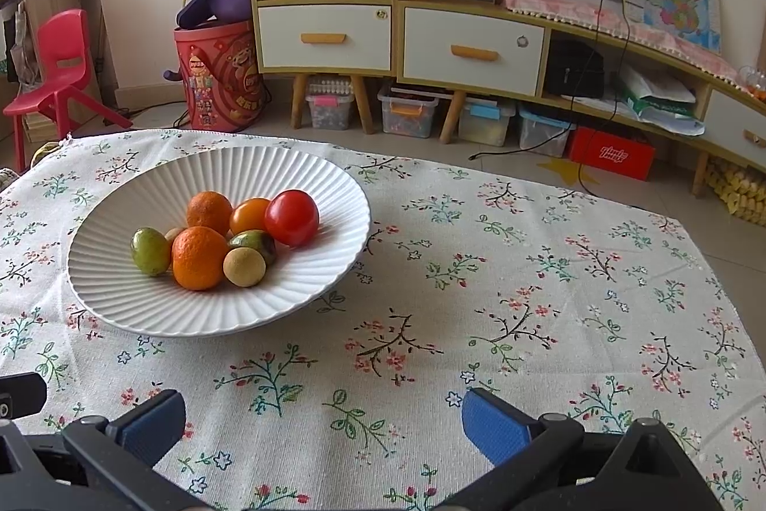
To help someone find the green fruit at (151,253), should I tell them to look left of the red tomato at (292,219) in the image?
yes
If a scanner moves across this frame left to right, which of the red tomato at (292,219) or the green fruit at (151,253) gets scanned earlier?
the green fruit
